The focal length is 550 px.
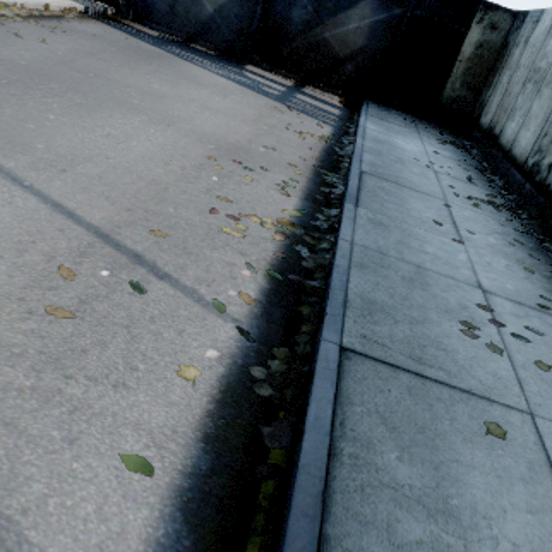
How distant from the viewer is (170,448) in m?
2.76

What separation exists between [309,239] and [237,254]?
106 cm

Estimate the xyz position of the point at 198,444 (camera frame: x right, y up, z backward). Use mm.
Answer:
(-382, -834, -2828)

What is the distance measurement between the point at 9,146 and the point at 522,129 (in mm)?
9039

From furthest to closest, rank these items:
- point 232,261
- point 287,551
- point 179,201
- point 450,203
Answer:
point 450,203 → point 179,201 → point 232,261 → point 287,551

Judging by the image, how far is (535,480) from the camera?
303 centimetres

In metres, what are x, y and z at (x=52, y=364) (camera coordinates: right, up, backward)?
(-1.18, -0.46, -3.01)

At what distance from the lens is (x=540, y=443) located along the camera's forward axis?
11.0ft

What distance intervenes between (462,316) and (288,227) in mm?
1997

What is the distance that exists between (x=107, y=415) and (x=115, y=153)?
12.8ft

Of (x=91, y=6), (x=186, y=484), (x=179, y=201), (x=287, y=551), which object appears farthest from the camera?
(x=91, y=6)

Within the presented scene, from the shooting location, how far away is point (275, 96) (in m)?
12.2

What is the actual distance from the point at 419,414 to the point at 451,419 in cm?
22

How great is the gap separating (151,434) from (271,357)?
105 cm

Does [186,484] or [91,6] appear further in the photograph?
[91,6]

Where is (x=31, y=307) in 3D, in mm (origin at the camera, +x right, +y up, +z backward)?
(-1442, -176, -3361)

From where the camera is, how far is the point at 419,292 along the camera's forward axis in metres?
4.75

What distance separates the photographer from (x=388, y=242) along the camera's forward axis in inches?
221

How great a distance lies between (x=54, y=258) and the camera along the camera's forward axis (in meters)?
3.89

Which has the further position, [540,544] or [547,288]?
[547,288]

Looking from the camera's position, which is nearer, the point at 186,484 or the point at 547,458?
the point at 186,484

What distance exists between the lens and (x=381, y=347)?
377 centimetres

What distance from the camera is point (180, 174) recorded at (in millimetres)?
6075
